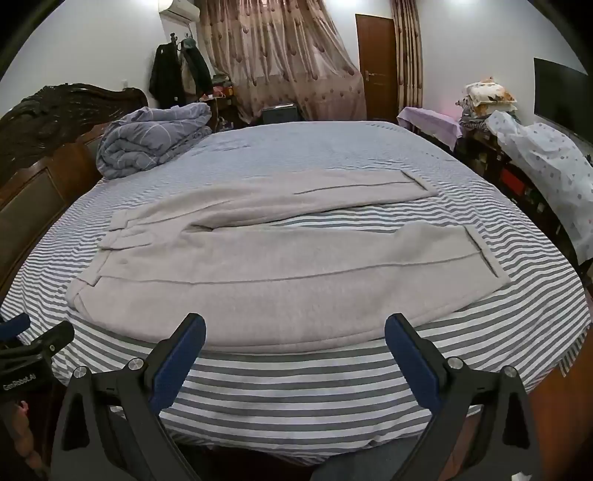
the surface at column 291, row 431 depth from viewpoint (meters) = 0.18
larger camera distance the surface at column 290, row 88 or the surface at column 280, row 129 = surface at column 290, row 88
direct distance the surface at column 164, row 260–the surface at column 182, row 149 (meters) = 1.01
spatial distance the surface at column 338, row 441 to the surface at column 291, row 431 (meters) = 0.05
the surface at column 179, row 138 z distance from camera (meters) = 1.07
shallower of the surface at column 338, row 441 and the surface at column 164, row 260 = surface at column 338, row 441
depth of the surface at column 182, row 149 (meters) = 1.09
dist the surface at column 290, row 88 to the surface at column 179, row 138 (meters) = 2.56
